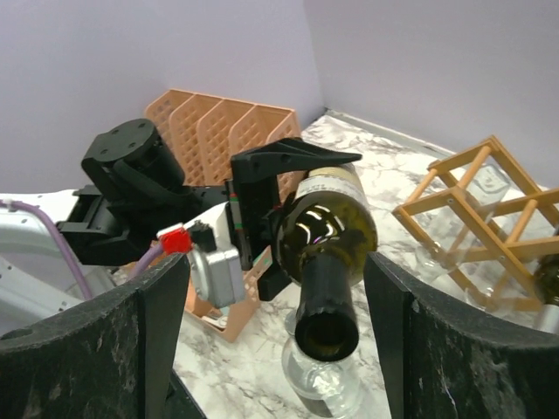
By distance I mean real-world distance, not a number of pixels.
From the spot at pixel 169,369 to the spot at pixel 75,254 it is 308 millimetres.
The spot at pixel 169,369 has a depth from the camera of 125 millimetres.
In this photo, of the spot at pixel 100,123 and the spot at pixel 500,48, the more distant one is the spot at pixel 100,123.
Seen from the camera, the spot at pixel 75,254 lies further off than the spot at pixel 100,354 by about 303 millimetres.
